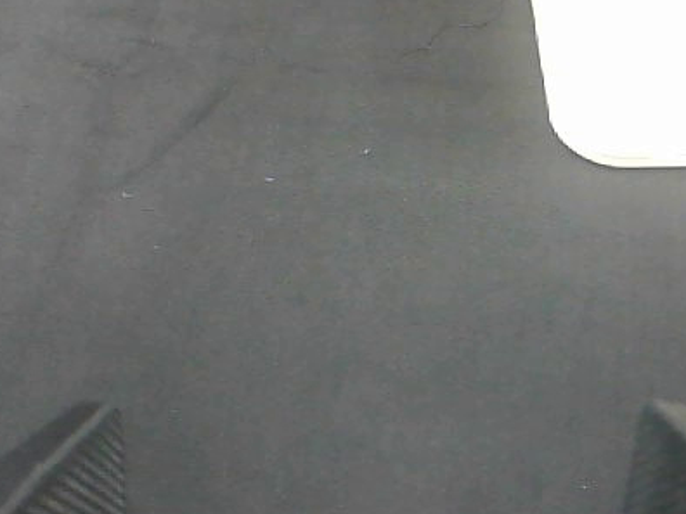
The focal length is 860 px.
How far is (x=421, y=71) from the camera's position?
0.44 meters

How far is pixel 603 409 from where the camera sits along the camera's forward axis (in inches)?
13.47

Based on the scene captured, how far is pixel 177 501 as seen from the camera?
33.1 cm

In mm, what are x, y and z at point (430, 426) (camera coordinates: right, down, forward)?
(35, 67, 342)

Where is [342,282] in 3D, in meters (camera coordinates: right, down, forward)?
(0.000, 0.011, 0.377)

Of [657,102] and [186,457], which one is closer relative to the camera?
[186,457]

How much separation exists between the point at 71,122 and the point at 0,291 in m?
0.10

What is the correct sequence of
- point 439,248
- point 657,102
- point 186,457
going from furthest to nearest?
1. point 657,102
2. point 439,248
3. point 186,457

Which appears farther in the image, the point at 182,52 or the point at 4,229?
the point at 182,52

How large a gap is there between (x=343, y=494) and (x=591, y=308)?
0.13 meters

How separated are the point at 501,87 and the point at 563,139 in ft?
0.14

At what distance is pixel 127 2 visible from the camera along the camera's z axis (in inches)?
18.73

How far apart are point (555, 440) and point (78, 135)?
26.3 cm

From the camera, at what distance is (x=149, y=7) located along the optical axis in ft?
1.55

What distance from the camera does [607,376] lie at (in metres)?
0.35

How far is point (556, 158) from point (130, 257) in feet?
0.67

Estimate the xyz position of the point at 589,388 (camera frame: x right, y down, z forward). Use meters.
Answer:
(0.099, 0.053, 0.347)

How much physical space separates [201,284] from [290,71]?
130mm

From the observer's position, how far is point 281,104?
0.43m

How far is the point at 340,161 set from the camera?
413 millimetres

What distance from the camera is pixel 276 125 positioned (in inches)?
16.79

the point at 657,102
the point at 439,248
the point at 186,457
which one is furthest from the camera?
the point at 657,102

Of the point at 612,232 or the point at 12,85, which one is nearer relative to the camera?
the point at 612,232
